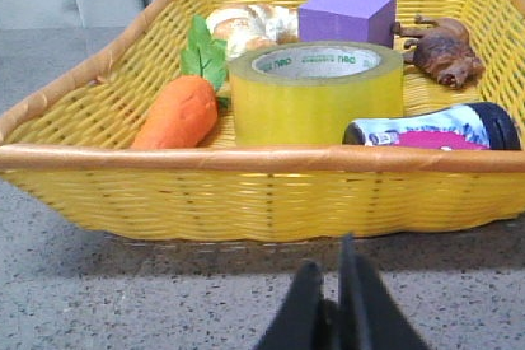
* **the yellow basket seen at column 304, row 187 left/right of gripper:** Left.
* **fingertips to the purple block:** 37.0 cm.
* **the dark bottle camera depth:** 29.9 cm.
* **TCP to the toy carrot along tool axis:** 27.0 cm.
* **distance camera to the yellow basket:** 26.3 cm.
